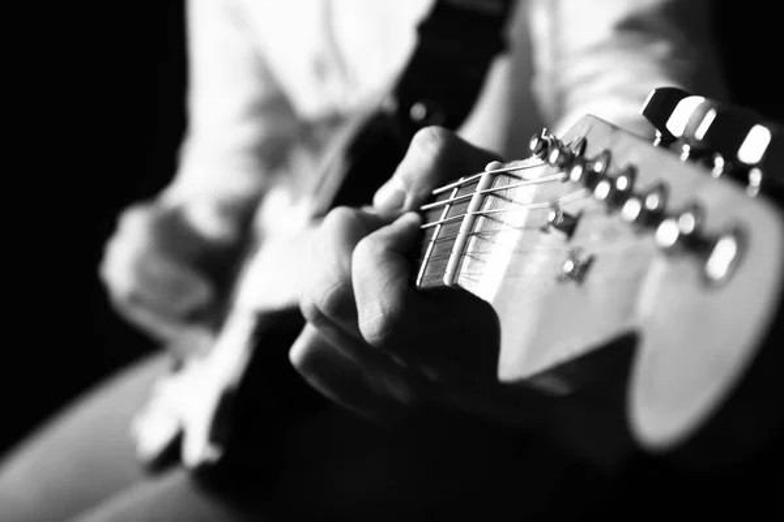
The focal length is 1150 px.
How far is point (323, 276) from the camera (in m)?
1.154
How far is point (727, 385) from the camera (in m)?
0.740
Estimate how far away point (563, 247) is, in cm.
92.6
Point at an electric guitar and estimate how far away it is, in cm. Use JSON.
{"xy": [582, 282], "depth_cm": 89.2}
